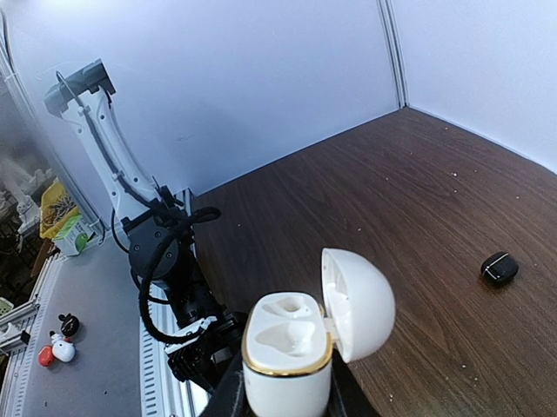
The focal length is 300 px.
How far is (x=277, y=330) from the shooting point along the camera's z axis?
0.069 metres

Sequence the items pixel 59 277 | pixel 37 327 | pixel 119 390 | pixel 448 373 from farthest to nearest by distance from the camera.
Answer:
pixel 59 277 → pixel 37 327 → pixel 119 390 → pixel 448 373

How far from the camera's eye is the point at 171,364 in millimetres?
224

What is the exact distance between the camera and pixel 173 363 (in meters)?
0.223

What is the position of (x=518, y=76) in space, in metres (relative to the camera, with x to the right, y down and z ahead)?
(0.488, -0.269, 0.434)

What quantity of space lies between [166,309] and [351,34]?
2.678ft

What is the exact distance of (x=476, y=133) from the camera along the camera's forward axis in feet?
1.997

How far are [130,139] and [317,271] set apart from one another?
0.559 m

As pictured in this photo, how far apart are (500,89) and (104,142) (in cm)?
74.9

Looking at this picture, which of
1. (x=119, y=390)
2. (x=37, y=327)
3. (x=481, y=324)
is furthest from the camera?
(x=37, y=327)

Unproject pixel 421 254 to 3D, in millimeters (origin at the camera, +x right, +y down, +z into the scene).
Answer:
(206, 72, 402)

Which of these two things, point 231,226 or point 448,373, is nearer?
point 448,373

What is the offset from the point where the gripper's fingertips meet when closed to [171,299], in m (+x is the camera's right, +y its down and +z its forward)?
(-0.135, 0.056, 0.231)

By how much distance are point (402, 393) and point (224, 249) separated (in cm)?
39.8

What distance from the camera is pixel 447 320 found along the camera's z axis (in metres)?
0.310

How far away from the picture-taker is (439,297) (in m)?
0.338

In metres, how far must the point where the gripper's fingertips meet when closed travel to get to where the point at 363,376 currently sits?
0.262

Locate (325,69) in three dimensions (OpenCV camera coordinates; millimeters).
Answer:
(117, -381, 753)

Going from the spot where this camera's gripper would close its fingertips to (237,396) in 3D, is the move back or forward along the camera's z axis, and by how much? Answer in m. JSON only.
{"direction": "back", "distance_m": 0.027}

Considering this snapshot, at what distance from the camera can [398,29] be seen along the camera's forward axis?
0.720 m

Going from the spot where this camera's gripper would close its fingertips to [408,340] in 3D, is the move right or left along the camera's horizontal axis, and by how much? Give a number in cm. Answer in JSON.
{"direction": "right", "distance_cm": 15.0}

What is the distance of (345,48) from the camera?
73.8 cm

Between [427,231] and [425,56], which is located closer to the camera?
[427,231]

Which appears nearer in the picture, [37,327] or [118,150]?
[118,150]

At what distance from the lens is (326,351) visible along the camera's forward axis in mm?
61

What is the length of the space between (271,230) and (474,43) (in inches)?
24.52

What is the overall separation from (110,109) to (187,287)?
244 mm
